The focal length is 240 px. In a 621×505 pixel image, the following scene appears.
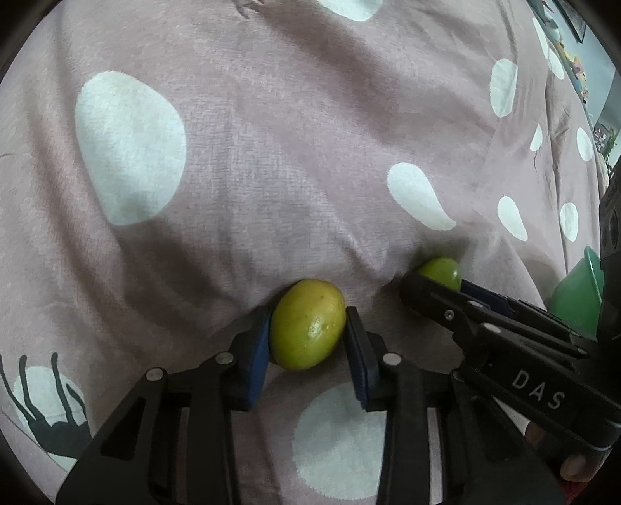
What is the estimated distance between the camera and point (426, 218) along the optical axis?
0.155 meters

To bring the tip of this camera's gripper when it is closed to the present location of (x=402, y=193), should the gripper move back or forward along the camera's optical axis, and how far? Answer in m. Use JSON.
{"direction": "forward", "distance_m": 0.029}

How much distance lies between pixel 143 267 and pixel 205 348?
4.9cm

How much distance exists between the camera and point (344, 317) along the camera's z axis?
10.9 centimetres

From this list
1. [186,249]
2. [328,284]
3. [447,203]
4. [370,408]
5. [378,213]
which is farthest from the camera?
[447,203]

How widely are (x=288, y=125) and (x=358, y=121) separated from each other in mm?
54

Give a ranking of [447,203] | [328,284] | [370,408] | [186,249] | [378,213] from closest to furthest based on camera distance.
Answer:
[370,408] → [186,249] → [328,284] → [378,213] → [447,203]

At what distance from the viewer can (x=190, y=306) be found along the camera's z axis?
98 mm

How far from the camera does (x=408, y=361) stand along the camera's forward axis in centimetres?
7.5

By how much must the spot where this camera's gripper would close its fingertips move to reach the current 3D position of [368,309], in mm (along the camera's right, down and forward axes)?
(33, -3, 1)

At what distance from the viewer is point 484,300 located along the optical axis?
11.9 cm

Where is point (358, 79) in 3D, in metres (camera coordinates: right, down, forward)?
(0.029, -0.108, 0.117)

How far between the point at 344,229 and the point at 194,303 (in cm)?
8.1

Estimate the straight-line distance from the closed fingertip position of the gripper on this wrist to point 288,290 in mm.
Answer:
28

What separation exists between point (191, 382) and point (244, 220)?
0.230 ft

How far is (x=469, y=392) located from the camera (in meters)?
0.054

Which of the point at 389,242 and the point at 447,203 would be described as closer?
the point at 389,242

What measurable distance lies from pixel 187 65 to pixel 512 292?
10.24 inches

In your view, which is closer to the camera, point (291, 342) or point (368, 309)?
point (291, 342)

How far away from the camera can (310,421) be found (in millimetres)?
98

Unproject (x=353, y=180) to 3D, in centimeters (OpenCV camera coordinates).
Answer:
(2.6, -4.5, 13.9)

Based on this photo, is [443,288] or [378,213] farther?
[378,213]

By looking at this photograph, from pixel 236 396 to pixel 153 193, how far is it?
0.083 metres

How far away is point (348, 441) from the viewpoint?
0.092 metres

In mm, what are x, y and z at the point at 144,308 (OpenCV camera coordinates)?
(-78, 25, 89)

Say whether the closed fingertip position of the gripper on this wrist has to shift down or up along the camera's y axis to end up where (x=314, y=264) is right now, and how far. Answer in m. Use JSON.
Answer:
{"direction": "up", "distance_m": 0.030}

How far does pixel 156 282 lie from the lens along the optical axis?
89 millimetres
